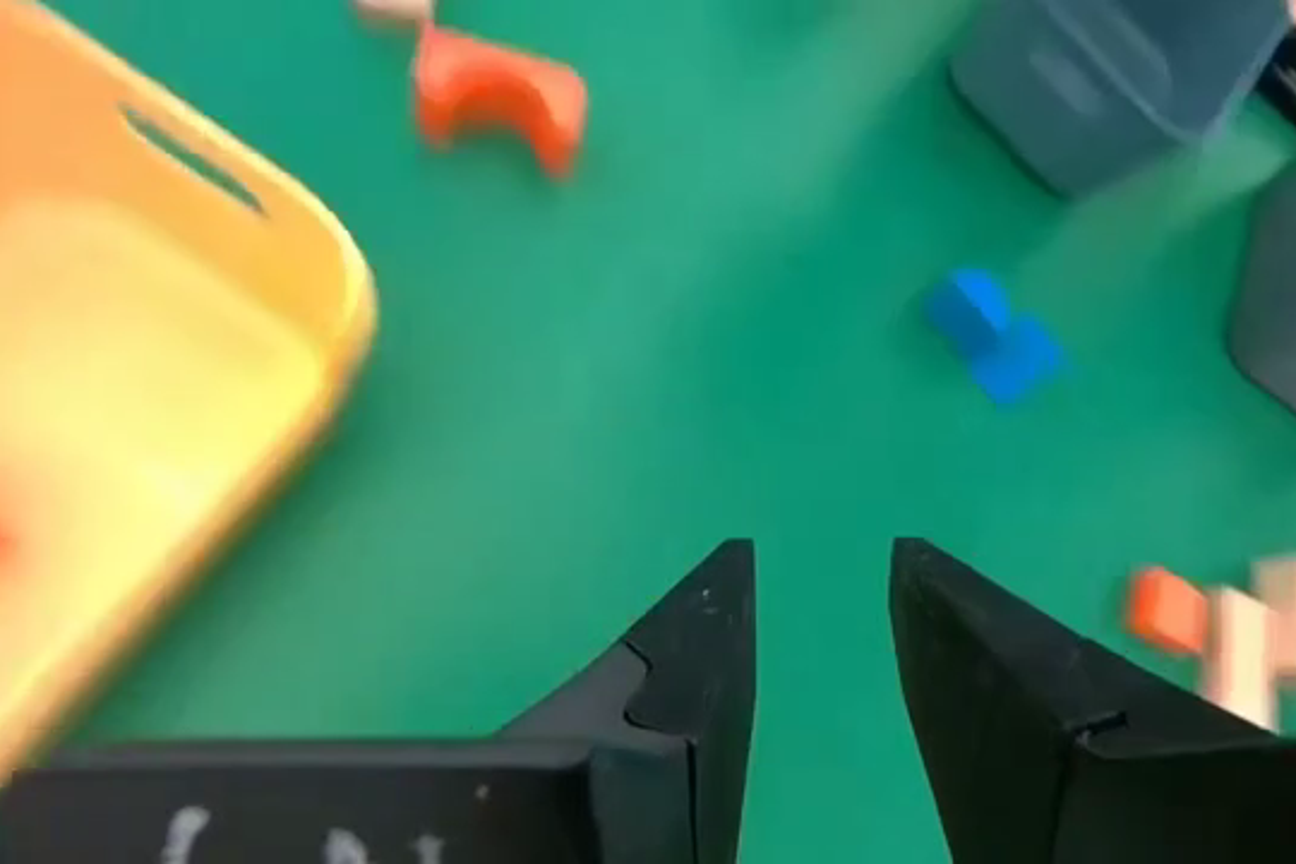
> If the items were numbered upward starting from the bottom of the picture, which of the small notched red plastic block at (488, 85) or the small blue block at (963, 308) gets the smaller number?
The small blue block
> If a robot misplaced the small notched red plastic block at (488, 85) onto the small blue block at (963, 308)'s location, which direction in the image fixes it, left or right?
Left
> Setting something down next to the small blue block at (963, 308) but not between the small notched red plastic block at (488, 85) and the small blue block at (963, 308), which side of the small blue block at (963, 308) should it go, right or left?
Right
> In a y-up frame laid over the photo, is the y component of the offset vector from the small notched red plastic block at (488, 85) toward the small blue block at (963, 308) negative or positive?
Negative
